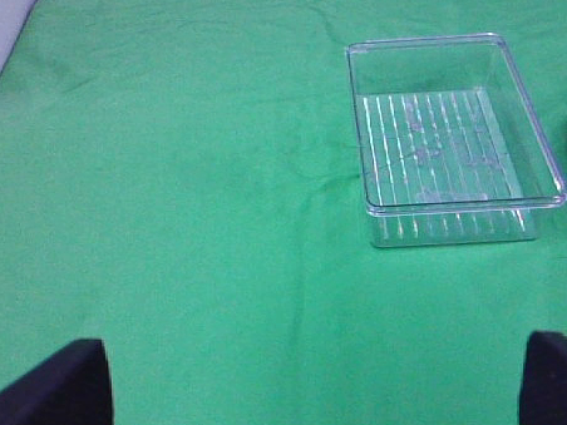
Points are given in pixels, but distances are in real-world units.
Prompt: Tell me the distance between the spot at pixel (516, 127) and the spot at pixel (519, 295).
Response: 14.3 cm.

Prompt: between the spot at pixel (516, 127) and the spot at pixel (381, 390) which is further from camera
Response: The spot at pixel (516, 127).

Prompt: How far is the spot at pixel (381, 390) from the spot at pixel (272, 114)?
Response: 26.8 cm.

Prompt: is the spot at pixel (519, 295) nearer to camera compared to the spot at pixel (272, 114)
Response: Yes.

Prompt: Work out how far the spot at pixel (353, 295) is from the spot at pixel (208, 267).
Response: 10.4 cm.

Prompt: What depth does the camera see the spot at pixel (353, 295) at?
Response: 41.7 cm.

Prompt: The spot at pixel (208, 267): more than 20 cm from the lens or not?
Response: Yes.

